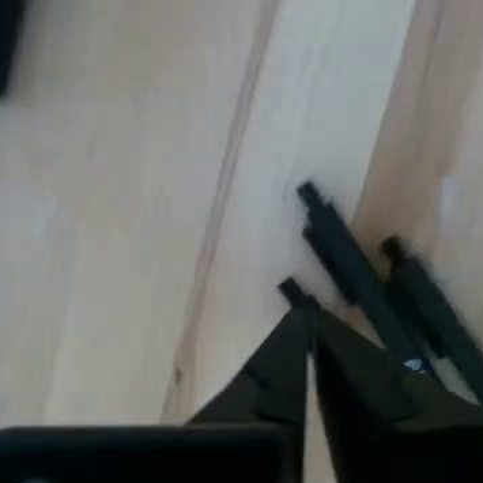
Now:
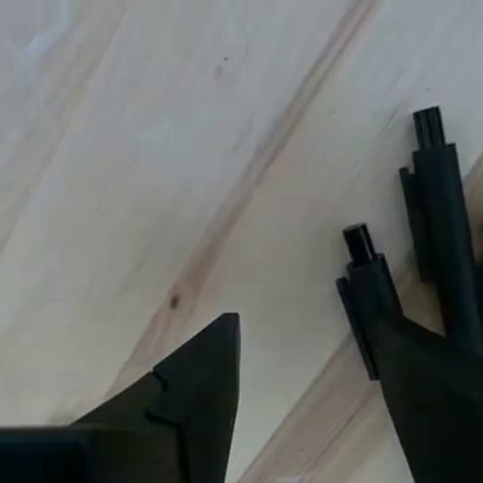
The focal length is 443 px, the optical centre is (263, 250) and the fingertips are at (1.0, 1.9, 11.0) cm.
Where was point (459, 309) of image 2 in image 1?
[380, 320]
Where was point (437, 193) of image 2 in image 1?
[331, 236]
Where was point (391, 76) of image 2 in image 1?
[275, 167]
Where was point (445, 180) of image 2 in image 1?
[334, 232]
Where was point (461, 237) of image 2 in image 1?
[363, 268]
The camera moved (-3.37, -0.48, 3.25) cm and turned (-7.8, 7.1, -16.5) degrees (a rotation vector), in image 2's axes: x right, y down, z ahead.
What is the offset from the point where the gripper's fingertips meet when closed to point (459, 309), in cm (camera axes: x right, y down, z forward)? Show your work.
In image 1: (380, 320)
Lens distortion: small
With the camera's turn undone = (380, 320) rotated by (7.8, -7.1, 16.5) degrees = (307, 280)
Shift in x = 307 - 459 = -152 px
Pixels from centre = 307 - 263 = 44 px
Depth = (focal length × move right - pixels from centre × move ahead) / shift = (443 × (-3.37) - 44 × 3.25) / (-152) = (-1492.91 - 143) / (-152) = -1635.91 / (-152) = 10.8 cm
Right of the camera = (x - centre x) × depth / focal length = (459 - 263) × 10.8 / 443 = 4.8 cm
Down from the camera = (y - centre y) × depth / focal length = (309 - 250) × 10.8 / 443 = 1.4 cm
Offset = (right, down, depth) - fingertips = (4.8, 1.4, 10.8) - (1.0, 1.9, 11.0) = (3.8, -0.5, -0.2) cm
Between the fingers? maybe
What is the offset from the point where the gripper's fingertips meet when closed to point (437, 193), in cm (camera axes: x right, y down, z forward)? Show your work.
In image 1: (331, 236)
Lens distortion: small
With the camera's turn undone = (331, 236) rotated by (7.8, -7.1, 16.5) degrees = (286, 188)
Shift in x = 286 - 437 = -151 px
Pixels from centre = 286 - 263 = 23 px
Depth = (focal length × move right - pixels from centre × move ahead) / shift = (443 × (-3.37) - 23 × 3.25) / (-151) = (-1492.91 - 74.75) / (-151) = -1567.66 / (-151) = 10.4 cm
Right of the camera = (x - centre x) × depth / focal length = (437 - 263) × 10.4 / 443 = 4.1 cm
Down from the camera = (y - centre y) × depth / focal length = (193 - 250) × 10.4 / 443 = -1.3 cm
Offset = (right, down, depth) - fingertips = (4.1, -1.3, 10.4) - (1.0, 1.9, 11.0) = (3.1, -3.2, -0.6) cm
Between the fingers? no
